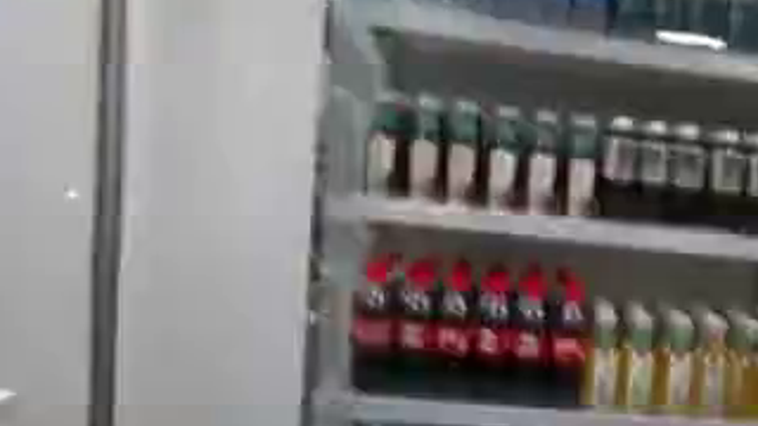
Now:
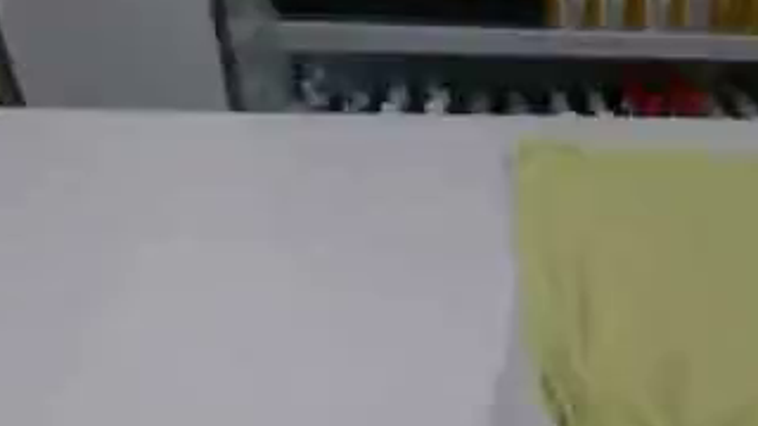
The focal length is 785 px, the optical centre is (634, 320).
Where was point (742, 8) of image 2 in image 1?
[752, 400]
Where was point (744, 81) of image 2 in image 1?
out of view
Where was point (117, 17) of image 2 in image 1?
[213, 370]
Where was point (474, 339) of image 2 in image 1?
out of view
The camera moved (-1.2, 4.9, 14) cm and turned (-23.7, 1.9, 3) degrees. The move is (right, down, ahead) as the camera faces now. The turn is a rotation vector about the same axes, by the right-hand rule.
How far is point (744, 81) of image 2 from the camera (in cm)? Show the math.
Same point in image 1: out of view, so can't triangulate
Depth ≈ 158.2 cm
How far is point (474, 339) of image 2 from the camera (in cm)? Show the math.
Same point in image 1: out of view, so can't triangulate
Depth ≈ 35.4 cm
